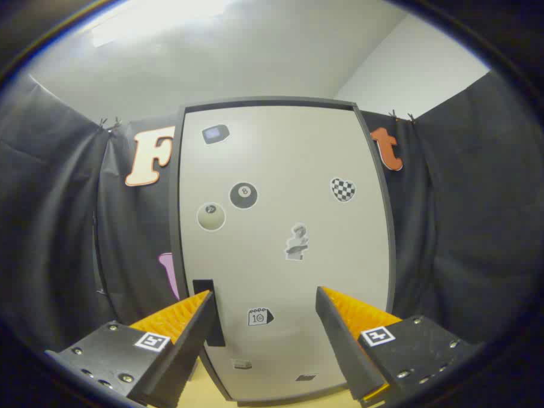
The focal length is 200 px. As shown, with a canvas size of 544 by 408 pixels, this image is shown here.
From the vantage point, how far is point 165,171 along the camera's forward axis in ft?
2.42

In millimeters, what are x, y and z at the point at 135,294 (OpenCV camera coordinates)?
(-581, 437, 602)

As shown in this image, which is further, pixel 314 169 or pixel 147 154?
pixel 147 154

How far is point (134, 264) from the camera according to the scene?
0.64 metres

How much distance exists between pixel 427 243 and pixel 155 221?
125.2 centimetres

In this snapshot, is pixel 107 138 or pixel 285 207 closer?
pixel 285 207

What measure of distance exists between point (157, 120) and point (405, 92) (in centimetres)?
156.7

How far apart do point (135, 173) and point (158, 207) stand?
0.752 ft

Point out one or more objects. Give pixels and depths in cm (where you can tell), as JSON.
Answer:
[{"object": "light wooden table", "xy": [213, 407]}, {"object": "dark vertical handle", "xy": [216, 335]}, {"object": "tall cabinet", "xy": [285, 170], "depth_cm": 29.6}]

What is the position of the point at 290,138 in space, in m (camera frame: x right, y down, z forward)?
(0.031, -0.125, 0.311)

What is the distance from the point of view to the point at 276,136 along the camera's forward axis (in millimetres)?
309

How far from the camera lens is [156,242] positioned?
674 millimetres

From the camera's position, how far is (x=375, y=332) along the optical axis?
0.06 meters

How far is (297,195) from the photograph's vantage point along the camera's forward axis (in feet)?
0.94

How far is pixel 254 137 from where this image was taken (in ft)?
1.00

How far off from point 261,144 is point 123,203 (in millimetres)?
741

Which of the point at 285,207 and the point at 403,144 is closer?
the point at 285,207

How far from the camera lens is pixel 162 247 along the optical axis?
67.3 cm
